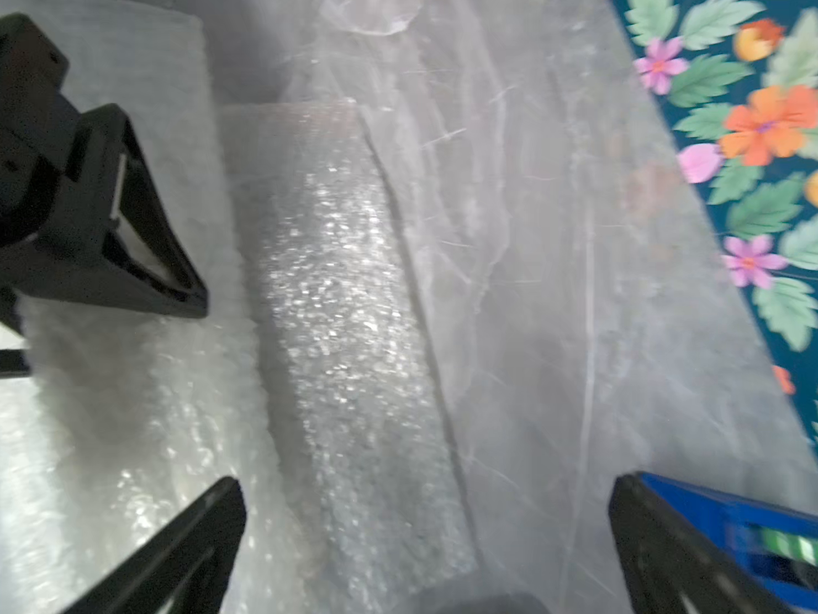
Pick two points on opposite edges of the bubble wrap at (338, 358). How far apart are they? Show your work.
Real size ≈ 10.6 cm
Opposite edges: (263, 376), (424, 339)
Size in the image = sqrt((424 - 263)^2 + (376 - 339)^2) = 165 px
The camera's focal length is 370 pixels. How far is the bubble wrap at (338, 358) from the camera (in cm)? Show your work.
Distance = focal length * real size / size in the image = 370 * 10.6 / 165 = 23.8 cm
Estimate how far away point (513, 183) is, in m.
0.339
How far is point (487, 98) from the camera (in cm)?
35.6
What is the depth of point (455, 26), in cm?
36.6
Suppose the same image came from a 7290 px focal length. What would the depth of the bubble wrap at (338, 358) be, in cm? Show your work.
Distance = focal length * real size / size in the image = 7290 * 10.6 / 165 = 468.3 cm
